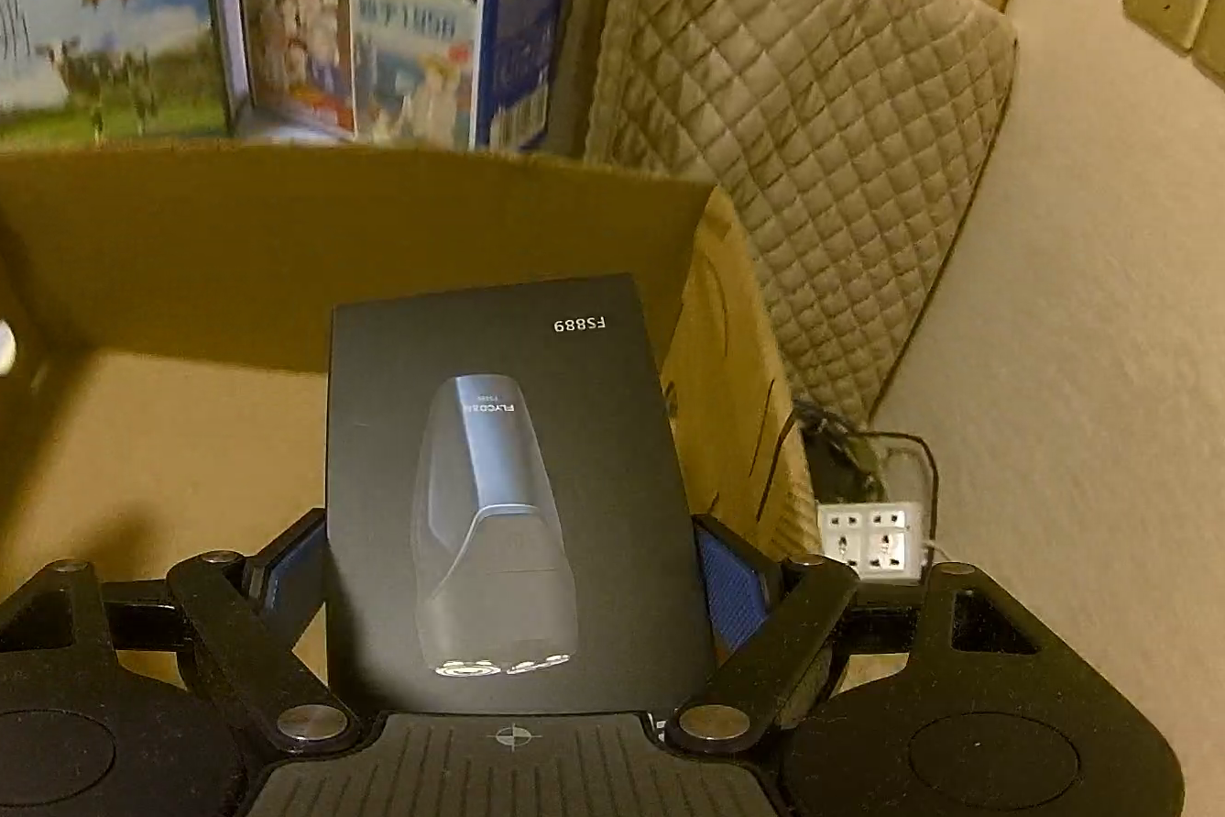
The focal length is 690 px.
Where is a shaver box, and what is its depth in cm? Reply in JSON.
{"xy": [511, 526], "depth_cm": 11.8}
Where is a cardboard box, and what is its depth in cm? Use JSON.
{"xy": [165, 286], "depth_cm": 28.2}
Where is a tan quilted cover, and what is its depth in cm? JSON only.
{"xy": [776, 54], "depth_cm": 45.9}
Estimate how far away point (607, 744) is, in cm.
5.5
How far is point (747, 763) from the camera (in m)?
0.052
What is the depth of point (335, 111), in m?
0.458
